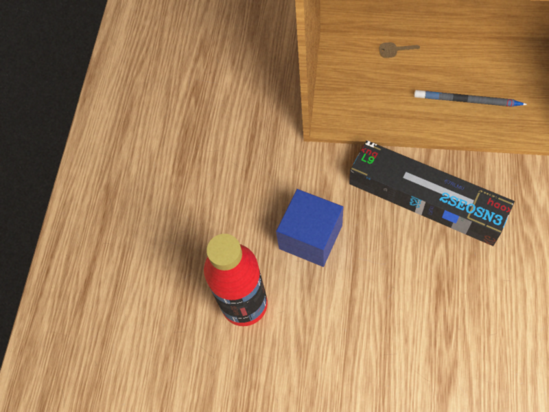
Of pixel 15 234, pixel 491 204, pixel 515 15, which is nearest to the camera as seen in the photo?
pixel 491 204

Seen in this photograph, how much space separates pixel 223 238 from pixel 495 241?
0.319 meters

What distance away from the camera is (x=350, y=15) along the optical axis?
844 millimetres

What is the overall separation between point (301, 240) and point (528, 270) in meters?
0.253

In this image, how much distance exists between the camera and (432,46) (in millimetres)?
859

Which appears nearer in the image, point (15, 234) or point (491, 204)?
point (491, 204)

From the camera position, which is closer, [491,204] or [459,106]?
[491,204]

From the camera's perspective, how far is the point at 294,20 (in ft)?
2.959

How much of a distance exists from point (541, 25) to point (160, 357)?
601mm

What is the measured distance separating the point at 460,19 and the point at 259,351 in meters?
0.471

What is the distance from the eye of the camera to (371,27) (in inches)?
33.85

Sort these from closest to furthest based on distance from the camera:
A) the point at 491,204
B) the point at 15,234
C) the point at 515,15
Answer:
1. the point at 491,204
2. the point at 515,15
3. the point at 15,234

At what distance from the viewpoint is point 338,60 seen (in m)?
0.860

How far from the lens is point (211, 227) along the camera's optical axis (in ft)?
2.567

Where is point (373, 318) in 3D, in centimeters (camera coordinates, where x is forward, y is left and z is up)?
(72.4, -10.7, -12.1)

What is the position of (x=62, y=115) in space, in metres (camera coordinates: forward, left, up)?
(1.961, 0.619, 0.266)

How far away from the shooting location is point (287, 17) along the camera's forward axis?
35.64 inches

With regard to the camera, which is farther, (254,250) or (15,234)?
(15,234)

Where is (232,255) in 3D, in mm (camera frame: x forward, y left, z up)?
(589, 37, -44)

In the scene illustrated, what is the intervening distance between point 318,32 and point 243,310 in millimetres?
375

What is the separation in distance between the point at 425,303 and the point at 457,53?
331 mm

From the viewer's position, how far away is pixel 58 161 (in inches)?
74.58

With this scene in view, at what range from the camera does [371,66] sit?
0.853 meters
